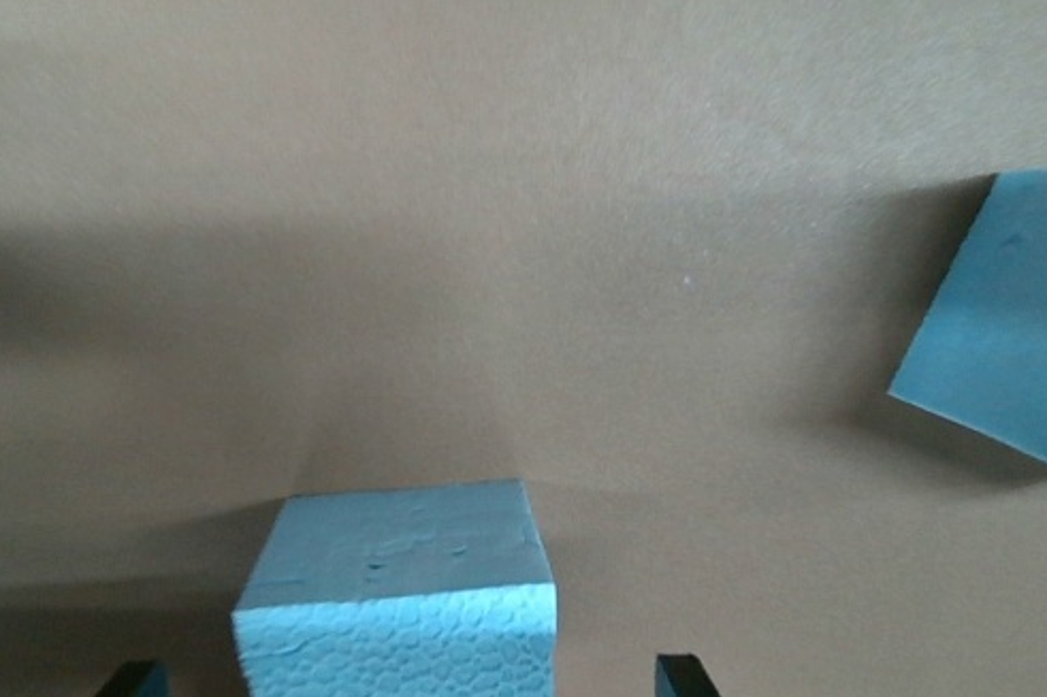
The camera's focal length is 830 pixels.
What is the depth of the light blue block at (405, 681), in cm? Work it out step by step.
Physical size: about 5.3 cm
Edges: (253, 693), (550, 670)
Apparent size = sqrt((550 - 253)^2 + (693 - 670)^2) = 298 px
Depth = focal length * physical size / apparent size = 830 * 5.3 / 298 = 14.8 cm
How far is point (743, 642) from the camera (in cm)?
22.2
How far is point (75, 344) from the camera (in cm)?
20.1
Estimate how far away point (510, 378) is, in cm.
20.5
